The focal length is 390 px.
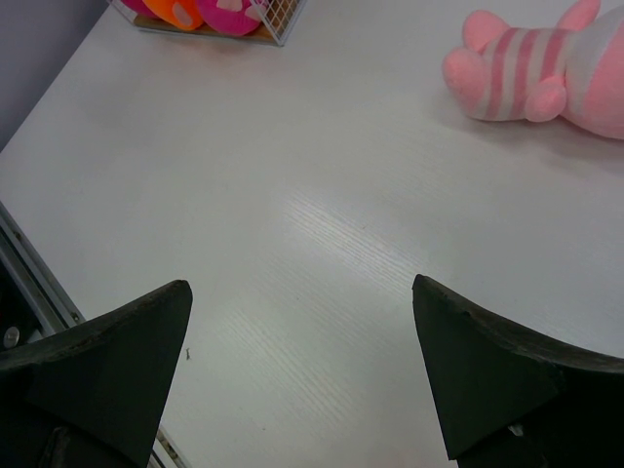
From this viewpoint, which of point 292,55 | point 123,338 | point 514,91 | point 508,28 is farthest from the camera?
point 292,55

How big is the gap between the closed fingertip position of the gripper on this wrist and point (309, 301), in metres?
0.228

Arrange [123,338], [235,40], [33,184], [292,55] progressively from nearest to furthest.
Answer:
[123,338]
[292,55]
[235,40]
[33,184]

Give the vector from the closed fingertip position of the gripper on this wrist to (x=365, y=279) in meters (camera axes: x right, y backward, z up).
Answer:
(0.053, -0.210, -0.020)

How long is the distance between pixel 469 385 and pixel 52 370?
9.1 centimetres

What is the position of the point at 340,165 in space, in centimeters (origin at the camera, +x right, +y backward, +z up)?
(2.8, -40.5, 7.5)

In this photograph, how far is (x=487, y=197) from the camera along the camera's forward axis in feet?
1.111

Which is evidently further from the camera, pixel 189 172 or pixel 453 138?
pixel 189 172

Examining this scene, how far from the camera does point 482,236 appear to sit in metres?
0.331

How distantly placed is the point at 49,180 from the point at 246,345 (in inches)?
17.71

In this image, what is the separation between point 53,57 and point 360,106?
0.616 m

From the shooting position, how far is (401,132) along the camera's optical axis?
0.389 metres

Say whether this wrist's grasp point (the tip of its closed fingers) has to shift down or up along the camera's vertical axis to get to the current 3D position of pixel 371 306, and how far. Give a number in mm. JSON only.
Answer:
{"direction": "down", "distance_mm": 44}

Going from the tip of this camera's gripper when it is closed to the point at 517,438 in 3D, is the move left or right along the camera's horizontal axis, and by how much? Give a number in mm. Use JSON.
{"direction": "right", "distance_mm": 44}

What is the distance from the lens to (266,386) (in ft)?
1.195

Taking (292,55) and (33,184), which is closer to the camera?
(292,55)

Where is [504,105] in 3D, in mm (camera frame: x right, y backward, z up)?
(155, -311, 107)

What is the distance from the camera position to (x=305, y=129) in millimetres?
436

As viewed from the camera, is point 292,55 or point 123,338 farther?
point 292,55

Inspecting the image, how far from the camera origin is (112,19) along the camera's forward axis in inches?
26.04

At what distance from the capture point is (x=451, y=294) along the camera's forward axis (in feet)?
0.390

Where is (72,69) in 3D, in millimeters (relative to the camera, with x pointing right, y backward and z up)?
(-421, -664, 292)

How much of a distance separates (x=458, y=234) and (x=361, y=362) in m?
0.141

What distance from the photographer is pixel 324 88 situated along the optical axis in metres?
0.442

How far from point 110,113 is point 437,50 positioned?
47.6 cm

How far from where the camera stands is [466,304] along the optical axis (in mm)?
110

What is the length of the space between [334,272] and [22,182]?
0.567 meters
